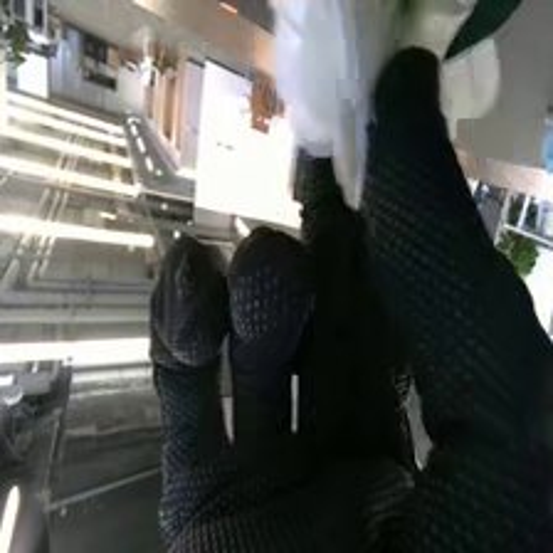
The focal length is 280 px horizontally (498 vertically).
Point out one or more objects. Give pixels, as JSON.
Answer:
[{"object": "white flower", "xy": [327, 75]}]

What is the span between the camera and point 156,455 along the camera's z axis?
2.602 m
